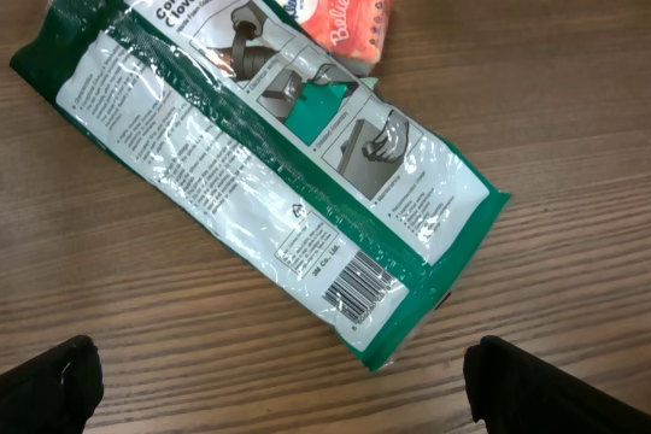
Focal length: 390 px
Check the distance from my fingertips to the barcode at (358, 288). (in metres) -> It's 0.143 metres.
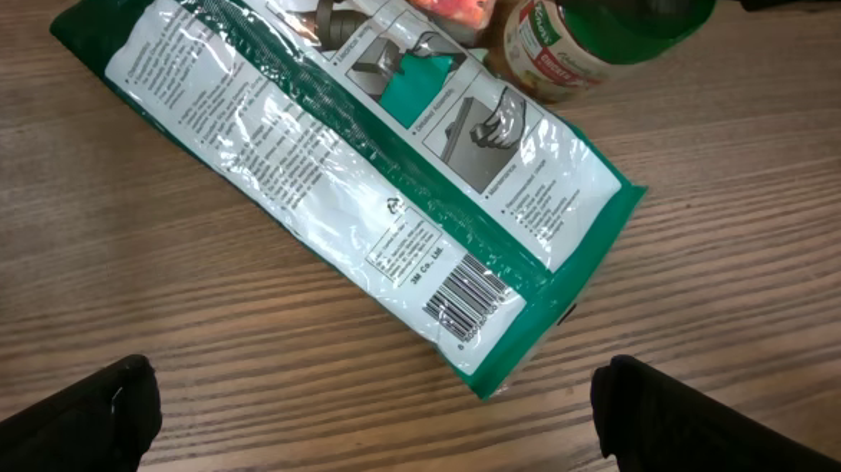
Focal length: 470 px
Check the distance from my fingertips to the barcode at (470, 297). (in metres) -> It's 0.143 metres.
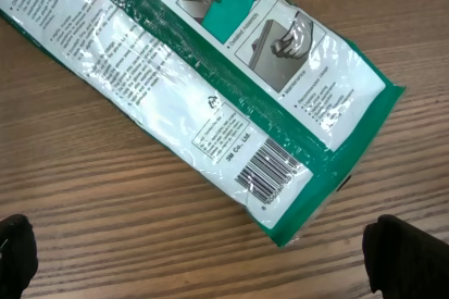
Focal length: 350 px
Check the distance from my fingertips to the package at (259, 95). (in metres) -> It's 0.141 metres.
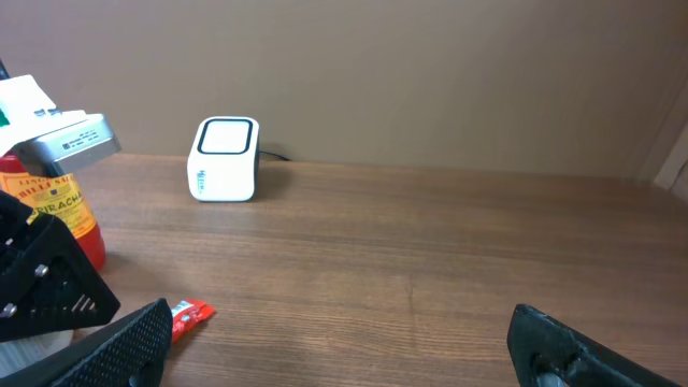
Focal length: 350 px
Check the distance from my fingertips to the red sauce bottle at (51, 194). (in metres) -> It's 0.329 metres.
